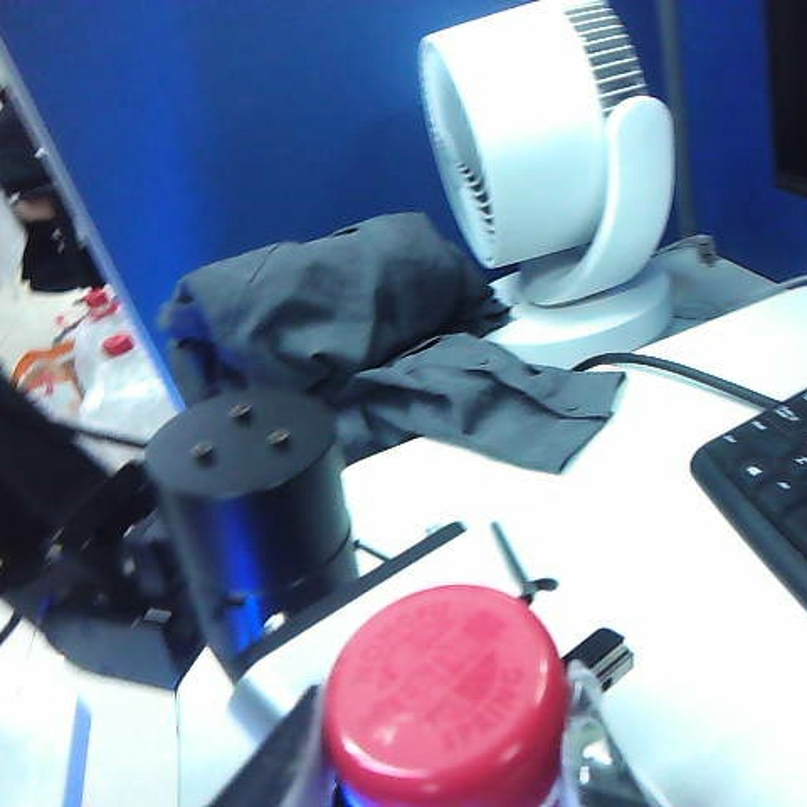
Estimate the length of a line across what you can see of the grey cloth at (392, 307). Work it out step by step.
Real size ≈ 19.3 cm
Opposite edges: (386, 446), (396, 216)
Apparent size = √((396 - 386)² + (446 - 216)²) = 230 px
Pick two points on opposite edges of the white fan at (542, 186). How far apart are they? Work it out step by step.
Real size ≈ 20.2 cm
Opposite edges: (454, 212), (673, 149)
Apparent size = √((673 - 454)² + (212 - 149)²) = 228 px
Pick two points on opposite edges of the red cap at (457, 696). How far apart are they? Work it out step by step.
Real size ≈ 2.9 cm
Opposite edges: (327, 696), (567, 696)
Apparent size = 567 - 327 = 240 px
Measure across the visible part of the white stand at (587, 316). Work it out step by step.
Real size ≈ 14.6 cm
Opposite edges: (509, 323), (669, 309)
Apparent size = √((669 - 509)² + (323 - 309)²) = 161 px
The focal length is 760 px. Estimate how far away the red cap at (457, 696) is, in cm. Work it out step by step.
Distance from the camera = focal length × real size / apparent size = 760 × 2.9 / 240 = 9.2 cm
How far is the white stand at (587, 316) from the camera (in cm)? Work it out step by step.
Distance from the camera = focal length × real size / apparent size = 760 × 14.6 / 161 = 68.9 cm
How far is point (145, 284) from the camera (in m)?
0.721
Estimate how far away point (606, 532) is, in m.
0.442
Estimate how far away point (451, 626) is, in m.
0.099
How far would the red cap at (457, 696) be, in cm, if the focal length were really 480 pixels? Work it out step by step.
Distance from the camera = focal length × real size / apparent size = 480 × 2.9 / 240 = 5.8 cm
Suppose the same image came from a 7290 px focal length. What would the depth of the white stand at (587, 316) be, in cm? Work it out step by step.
Distance from the camera = focal length × real size / apparent size = 7290 × 14.6 / 161 = 661.1 cm
